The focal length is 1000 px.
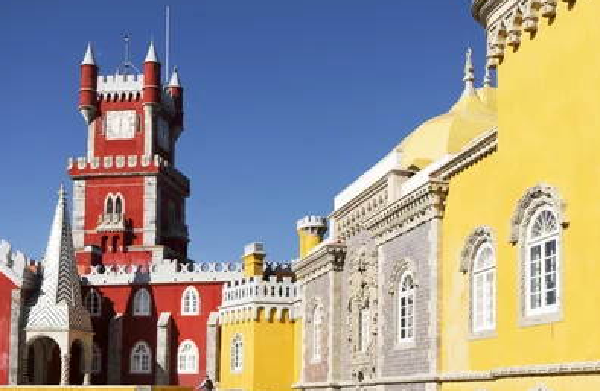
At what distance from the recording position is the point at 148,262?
45.7 meters

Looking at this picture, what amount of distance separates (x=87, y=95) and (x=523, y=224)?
130ft

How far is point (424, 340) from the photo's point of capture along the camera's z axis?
56.3 feet

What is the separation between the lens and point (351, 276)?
2196 cm

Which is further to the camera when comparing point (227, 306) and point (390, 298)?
point (227, 306)

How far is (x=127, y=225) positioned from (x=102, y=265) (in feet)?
9.40

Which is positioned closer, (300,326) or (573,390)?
(573,390)

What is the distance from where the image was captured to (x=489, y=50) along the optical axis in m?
11.9

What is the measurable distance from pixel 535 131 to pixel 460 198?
5350 millimetres

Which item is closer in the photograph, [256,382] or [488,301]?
[488,301]

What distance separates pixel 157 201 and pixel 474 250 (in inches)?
1268

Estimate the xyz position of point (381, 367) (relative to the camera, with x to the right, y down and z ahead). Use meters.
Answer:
(1.57, 3.33, 19.31)

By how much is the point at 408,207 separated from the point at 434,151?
1868mm

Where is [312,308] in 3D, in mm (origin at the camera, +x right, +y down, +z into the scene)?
(327, 2838, 25225)

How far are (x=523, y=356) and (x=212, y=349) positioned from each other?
28324 millimetres

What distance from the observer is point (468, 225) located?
1578 centimetres

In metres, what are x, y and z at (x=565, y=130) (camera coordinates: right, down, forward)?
(2.70, -0.67, 10.16)

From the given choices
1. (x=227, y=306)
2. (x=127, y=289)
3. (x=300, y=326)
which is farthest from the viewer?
(x=127, y=289)

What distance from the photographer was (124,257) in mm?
46037

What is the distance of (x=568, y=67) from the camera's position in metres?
10.2

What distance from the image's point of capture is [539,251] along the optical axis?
36.9ft

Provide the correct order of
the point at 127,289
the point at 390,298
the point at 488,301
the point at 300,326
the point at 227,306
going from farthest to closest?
1. the point at 127,289
2. the point at 227,306
3. the point at 300,326
4. the point at 390,298
5. the point at 488,301

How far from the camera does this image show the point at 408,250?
18.1 meters
